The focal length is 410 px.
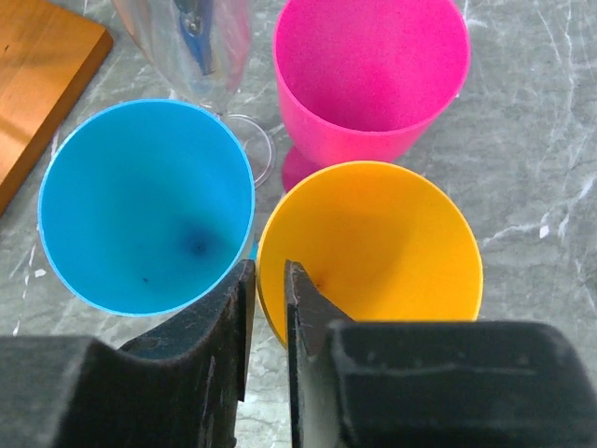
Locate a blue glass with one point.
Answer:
(145, 206)

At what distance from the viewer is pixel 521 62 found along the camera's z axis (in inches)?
14.18

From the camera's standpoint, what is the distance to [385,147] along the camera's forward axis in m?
0.17

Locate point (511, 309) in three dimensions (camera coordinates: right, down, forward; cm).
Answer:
(16.3, 6.5, 31.3)

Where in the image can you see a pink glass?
(368,76)

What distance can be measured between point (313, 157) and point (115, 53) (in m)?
0.25

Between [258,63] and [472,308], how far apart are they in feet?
0.91

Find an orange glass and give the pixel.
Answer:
[372,246]

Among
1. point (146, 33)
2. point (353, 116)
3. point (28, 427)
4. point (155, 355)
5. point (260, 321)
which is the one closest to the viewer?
point (28, 427)

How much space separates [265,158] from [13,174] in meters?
0.19

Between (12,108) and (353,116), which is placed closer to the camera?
(353,116)

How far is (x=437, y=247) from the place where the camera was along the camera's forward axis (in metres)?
0.17

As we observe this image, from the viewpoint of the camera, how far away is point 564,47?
14.39 inches

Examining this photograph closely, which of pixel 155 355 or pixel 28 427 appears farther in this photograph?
pixel 155 355

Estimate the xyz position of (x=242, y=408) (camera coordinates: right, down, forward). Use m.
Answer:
(-0.041, 0.132, 0.288)

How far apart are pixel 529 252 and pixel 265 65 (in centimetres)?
26.5

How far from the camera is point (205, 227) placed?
263 mm

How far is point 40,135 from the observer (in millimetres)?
310

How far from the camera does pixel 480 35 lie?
1.194 feet

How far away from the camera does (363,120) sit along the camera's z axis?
0.852ft
